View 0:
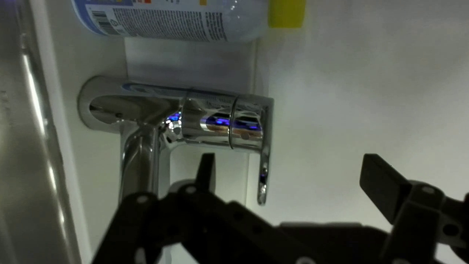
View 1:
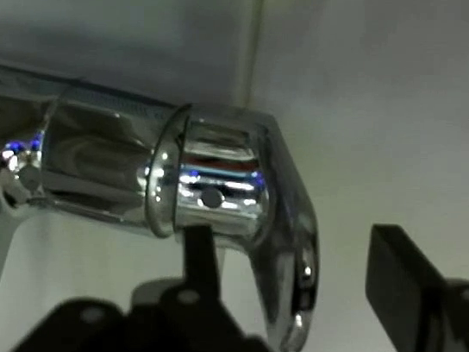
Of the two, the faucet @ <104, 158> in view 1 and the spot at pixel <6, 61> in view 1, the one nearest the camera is the faucet @ <104, 158> in view 1.
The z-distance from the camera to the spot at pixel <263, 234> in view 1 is 9 inches.
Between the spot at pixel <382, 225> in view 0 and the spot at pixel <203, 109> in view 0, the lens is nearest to the spot at pixel <203, 109> in view 0.
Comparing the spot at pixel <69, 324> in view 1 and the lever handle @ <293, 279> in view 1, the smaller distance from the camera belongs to the spot at pixel <69, 324> in view 1.
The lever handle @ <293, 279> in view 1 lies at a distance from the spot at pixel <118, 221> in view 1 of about 3 inches.
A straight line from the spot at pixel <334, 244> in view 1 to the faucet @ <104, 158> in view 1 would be 5 inches long.
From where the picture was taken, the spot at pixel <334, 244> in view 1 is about 12 inches away.
